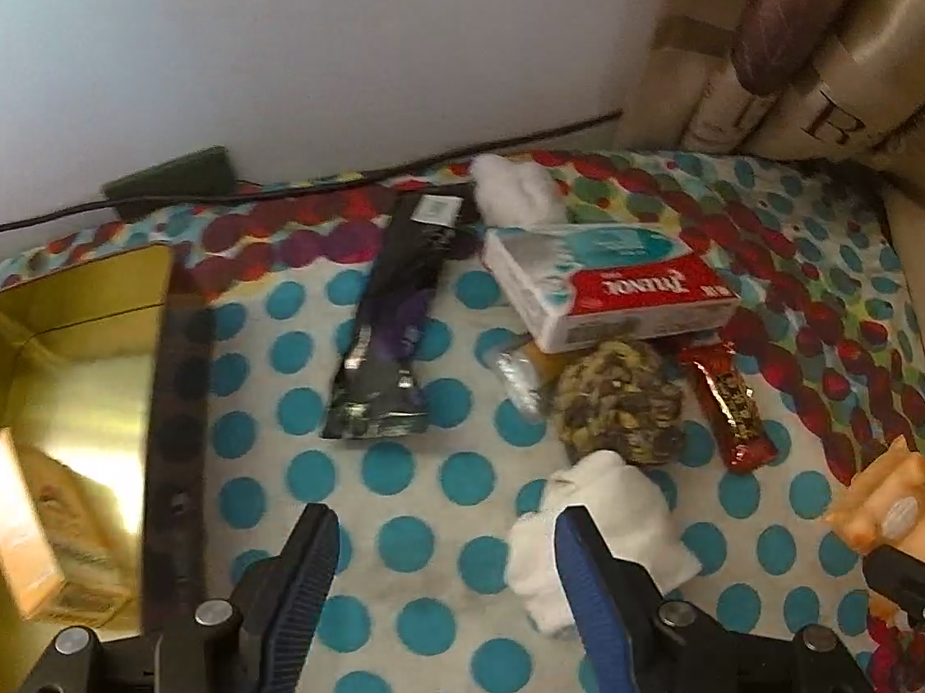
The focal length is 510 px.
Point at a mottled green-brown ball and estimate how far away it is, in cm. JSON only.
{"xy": [618, 408], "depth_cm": 17.8}
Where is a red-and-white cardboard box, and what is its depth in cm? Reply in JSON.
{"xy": [610, 289], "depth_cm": 19.8}
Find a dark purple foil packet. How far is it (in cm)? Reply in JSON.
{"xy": [388, 339], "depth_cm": 21.6}
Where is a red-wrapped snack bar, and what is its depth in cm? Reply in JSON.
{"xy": [733, 413], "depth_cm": 20.2}
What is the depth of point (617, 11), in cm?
22.9
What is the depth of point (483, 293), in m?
0.256
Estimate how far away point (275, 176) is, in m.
0.310
